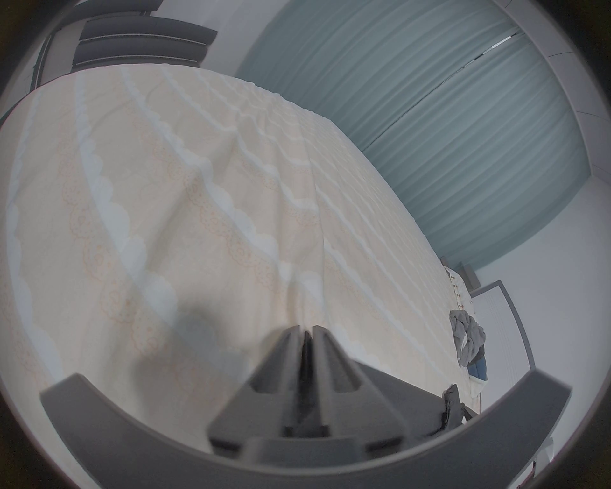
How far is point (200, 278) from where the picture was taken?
8.7 cm

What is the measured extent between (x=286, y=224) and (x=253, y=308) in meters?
0.083

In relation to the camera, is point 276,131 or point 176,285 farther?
point 276,131

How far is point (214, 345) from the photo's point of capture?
0.074 m

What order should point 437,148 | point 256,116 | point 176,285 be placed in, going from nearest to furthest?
point 176,285 → point 256,116 → point 437,148

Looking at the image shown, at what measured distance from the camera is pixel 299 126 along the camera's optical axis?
358mm

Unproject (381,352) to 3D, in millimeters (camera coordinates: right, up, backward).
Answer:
(85, -121, -155)

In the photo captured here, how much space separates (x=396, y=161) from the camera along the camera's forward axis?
1185mm

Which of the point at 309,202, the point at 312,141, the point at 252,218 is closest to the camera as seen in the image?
the point at 252,218

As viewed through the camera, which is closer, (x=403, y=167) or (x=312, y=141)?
(x=312, y=141)

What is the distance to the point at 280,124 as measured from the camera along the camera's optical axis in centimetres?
29.7

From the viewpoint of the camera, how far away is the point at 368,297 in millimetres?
191

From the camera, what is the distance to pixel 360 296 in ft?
0.594

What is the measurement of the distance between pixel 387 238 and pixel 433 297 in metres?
0.296

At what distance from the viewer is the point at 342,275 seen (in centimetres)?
17.7

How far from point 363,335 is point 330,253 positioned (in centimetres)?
9.5

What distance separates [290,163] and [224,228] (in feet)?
0.514

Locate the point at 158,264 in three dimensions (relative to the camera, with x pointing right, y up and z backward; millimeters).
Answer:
(-81, -11, -72)

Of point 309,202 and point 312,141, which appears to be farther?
point 312,141

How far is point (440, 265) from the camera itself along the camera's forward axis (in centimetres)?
101.6

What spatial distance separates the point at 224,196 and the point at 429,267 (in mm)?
779

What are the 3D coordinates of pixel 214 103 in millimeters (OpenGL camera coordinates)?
(-146, 226, -193)

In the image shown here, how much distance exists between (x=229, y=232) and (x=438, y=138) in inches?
63.51
